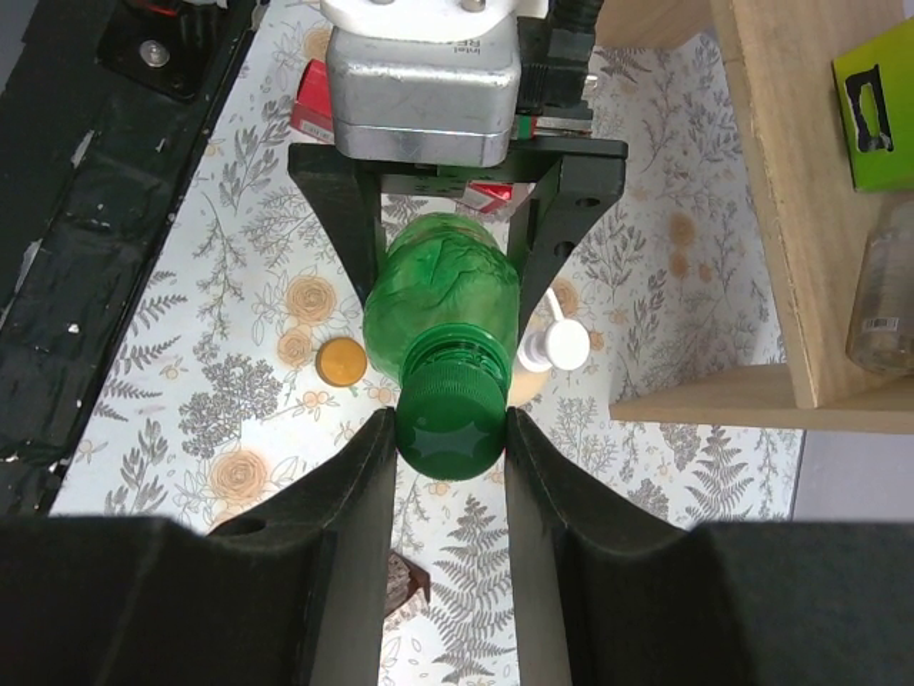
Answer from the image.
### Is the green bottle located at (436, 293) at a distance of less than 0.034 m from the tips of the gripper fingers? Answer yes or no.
No

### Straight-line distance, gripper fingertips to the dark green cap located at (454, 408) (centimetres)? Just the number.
1.6

